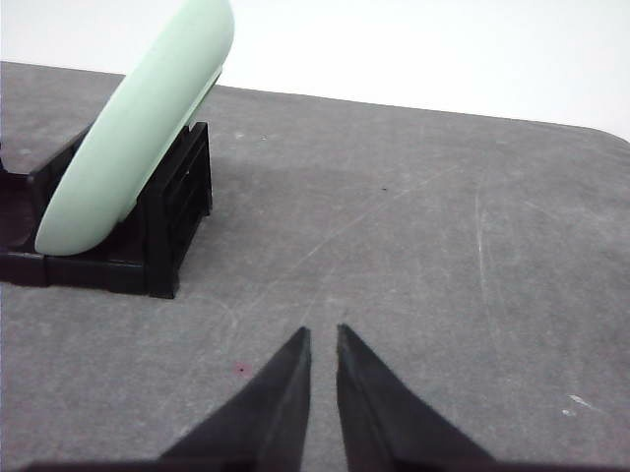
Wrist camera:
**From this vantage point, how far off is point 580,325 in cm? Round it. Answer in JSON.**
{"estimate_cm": 31}

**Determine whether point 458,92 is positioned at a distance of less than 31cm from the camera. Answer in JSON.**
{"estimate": false}

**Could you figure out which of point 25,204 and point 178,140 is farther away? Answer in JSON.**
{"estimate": "point 25,204"}

